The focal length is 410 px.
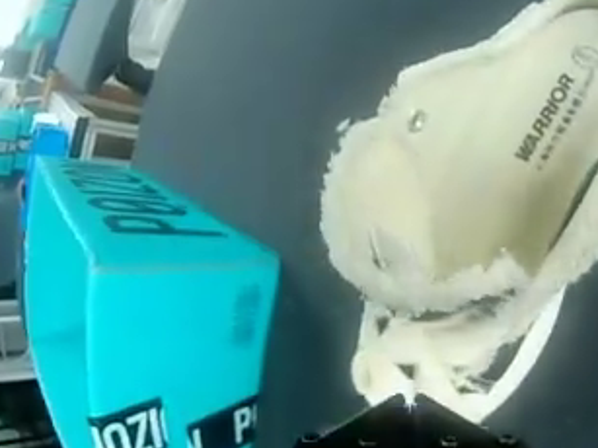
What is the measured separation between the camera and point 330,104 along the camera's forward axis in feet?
1.010

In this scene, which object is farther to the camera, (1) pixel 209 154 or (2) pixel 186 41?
(2) pixel 186 41

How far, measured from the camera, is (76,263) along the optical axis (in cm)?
58.0

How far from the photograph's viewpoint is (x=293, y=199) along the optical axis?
328 mm

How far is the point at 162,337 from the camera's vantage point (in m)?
0.263

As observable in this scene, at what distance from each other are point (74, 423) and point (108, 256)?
1.087ft

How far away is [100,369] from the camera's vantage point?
0.232 m

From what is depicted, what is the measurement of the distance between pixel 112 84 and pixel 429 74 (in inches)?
47.97

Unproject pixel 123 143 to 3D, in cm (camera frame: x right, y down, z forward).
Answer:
(-59.1, -26.5, 126.0)

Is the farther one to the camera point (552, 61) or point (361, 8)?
point (361, 8)

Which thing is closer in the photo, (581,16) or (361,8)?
(581,16)

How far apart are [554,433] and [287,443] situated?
227 millimetres

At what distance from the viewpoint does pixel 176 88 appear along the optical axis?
507mm

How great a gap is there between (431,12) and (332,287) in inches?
8.20

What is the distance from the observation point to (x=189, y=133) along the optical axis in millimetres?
461

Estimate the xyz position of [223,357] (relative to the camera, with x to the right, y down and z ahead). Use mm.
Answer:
(-63, 101, 308)

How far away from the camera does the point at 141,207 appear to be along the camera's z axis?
1.182 feet
